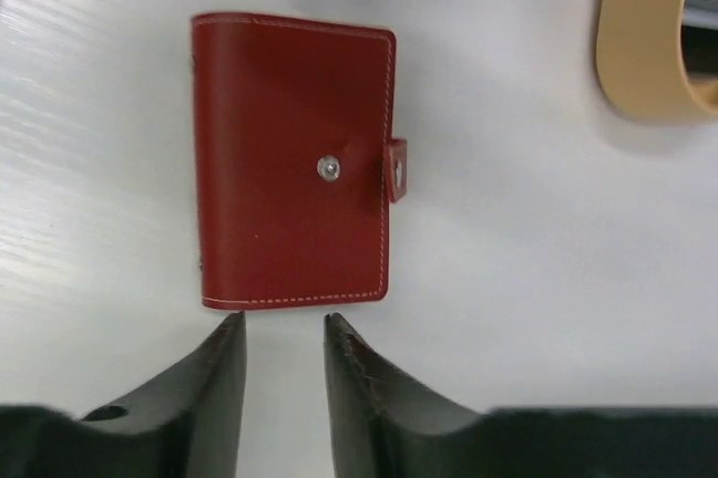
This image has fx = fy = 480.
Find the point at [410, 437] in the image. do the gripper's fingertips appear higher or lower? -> higher
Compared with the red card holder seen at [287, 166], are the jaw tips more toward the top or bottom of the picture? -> bottom
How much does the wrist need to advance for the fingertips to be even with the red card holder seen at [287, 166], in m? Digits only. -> 0.058
